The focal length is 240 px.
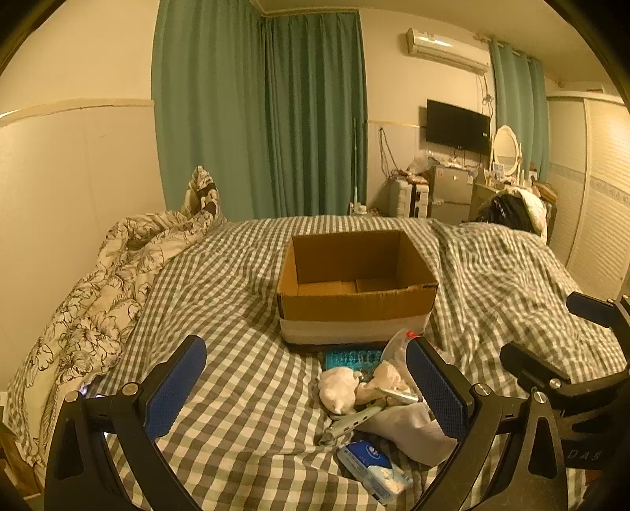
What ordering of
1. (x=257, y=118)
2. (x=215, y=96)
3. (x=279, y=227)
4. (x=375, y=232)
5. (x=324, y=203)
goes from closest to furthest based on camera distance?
(x=375, y=232)
(x=279, y=227)
(x=215, y=96)
(x=257, y=118)
(x=324, y=203)

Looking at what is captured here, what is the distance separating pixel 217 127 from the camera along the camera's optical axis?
1.130 m

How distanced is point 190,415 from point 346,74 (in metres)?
2.563

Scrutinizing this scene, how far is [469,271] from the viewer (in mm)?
466

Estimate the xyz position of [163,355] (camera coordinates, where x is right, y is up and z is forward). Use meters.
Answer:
(-0.171, -0.105, 0.243)

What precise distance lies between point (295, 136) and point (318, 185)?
1.812 feet

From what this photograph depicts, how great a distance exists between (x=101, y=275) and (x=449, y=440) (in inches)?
25.07

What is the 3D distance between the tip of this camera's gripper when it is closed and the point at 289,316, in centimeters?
18.9

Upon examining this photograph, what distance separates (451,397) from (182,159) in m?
1.160

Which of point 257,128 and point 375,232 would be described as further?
point 257,128

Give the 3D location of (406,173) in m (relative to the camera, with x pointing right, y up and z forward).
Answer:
(0.868, 0.827, 1.847)

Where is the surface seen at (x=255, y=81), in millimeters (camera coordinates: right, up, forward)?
(-428, 1607, 1573)

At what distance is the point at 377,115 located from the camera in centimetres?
187.9

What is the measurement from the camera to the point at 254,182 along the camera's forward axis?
1796mm

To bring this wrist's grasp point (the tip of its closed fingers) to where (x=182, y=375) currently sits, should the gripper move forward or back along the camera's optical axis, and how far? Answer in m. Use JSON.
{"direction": "back", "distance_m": 0.052}

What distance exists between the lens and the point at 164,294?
417 mm

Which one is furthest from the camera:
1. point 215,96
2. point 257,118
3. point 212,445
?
point 257,118

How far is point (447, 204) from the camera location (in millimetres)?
1766

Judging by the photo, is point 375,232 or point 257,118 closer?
point 375,232

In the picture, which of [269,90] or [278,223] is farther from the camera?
[269,90]

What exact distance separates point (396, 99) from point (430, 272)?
7.435 ft

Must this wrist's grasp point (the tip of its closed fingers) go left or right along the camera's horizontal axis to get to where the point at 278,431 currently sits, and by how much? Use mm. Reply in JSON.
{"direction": "left", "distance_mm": 23}

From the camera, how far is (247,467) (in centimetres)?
13.1

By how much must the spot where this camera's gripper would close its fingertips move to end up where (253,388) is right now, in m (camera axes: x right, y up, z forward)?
(-0.053, -0.086, 0.089)

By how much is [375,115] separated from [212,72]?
155.2cm

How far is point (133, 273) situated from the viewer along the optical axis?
1.512ft

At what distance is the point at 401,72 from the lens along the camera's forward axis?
5.232 feet
